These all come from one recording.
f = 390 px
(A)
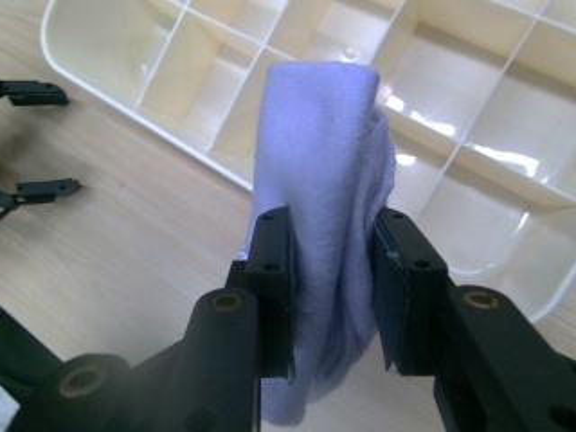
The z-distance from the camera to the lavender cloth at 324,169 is 8.9 cm.
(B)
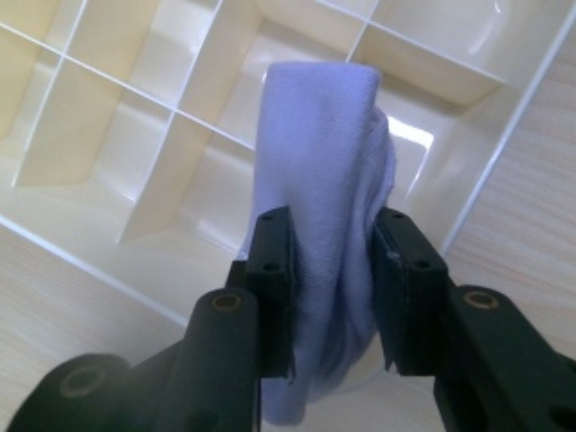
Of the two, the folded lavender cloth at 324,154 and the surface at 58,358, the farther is the surface at 58,358.
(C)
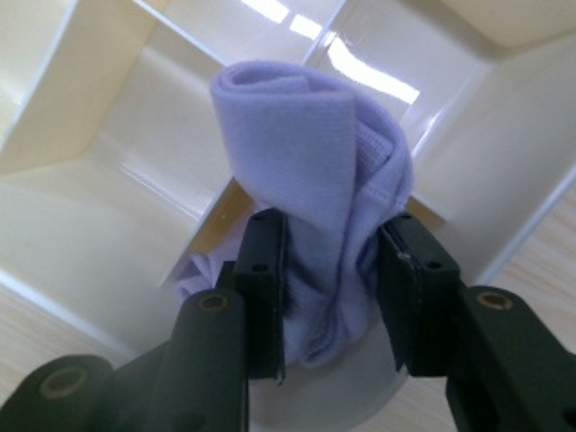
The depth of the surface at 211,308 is 6.8 cm.
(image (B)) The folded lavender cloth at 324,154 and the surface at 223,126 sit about 12.9 cm from each other.
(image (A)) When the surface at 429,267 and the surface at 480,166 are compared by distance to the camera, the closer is the surface at 429,267.
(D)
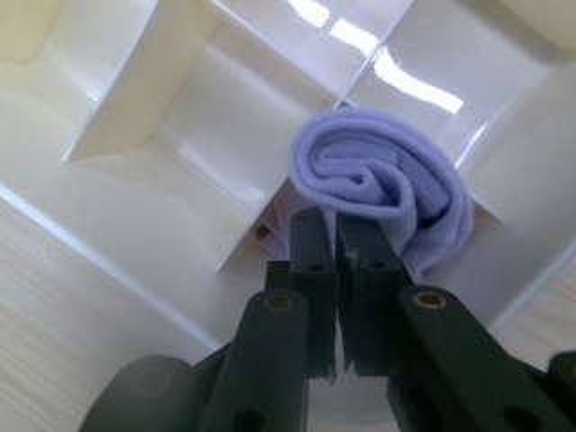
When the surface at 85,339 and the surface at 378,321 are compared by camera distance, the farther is the surface at 85,339.
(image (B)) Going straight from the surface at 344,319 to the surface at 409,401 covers 14.2 cm.
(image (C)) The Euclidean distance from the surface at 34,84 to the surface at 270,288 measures 8.5 cm.
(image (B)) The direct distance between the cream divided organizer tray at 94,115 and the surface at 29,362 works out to 15.8 cm.
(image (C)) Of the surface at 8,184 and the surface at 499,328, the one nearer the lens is the surface at 499,328.
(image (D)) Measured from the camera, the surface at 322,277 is 7.8 cm away.
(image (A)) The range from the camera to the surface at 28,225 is 32.5 cm.
